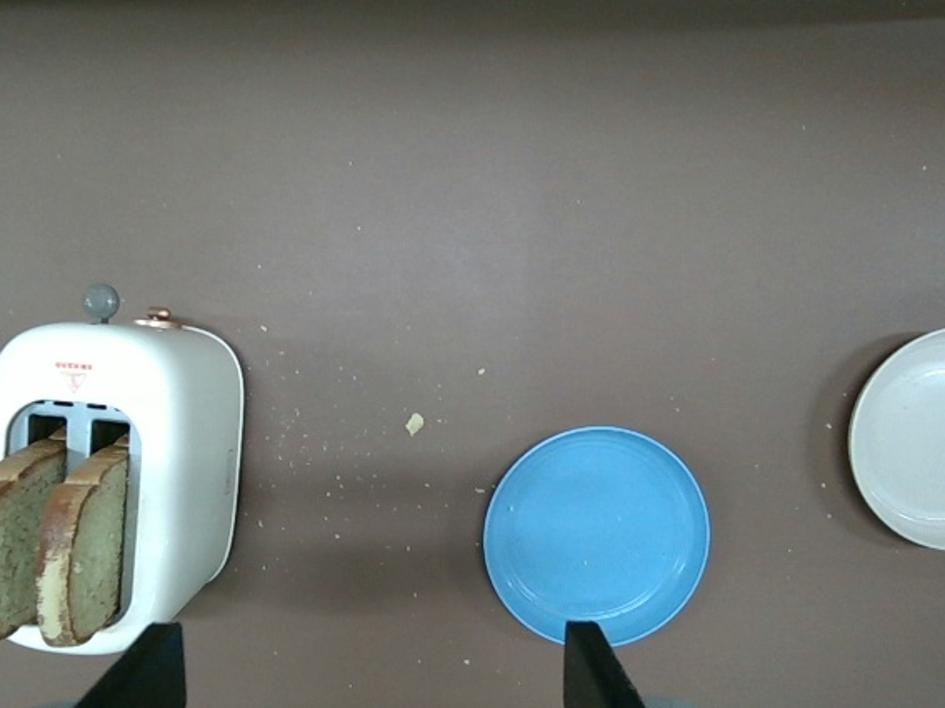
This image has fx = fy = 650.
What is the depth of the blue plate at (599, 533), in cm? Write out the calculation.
Physical span ≈ 19.6 cm
Edges: (486, 531), (709, 538)
Apparent span = sqrt((709 - 486)^2 + (538 - 531)^2) = 223 px
Distance = focal length * physical span / apparent span = 650 * 19.6 / 223 = 57.1 cm
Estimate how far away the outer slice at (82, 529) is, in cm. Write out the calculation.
Physical span ≈ 10.7 cm
Edges: (74, 643), (87, 459)
Apparent span = sqrt((87 - 74)^2 + (643 - 459)^2) = 184 px
Distance = focal length * physical span / apparent span = 650 * 10.7 / 184 = 37.8 cm
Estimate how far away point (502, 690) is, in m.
0.595
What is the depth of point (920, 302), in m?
0.571
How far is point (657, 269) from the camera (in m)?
0.570
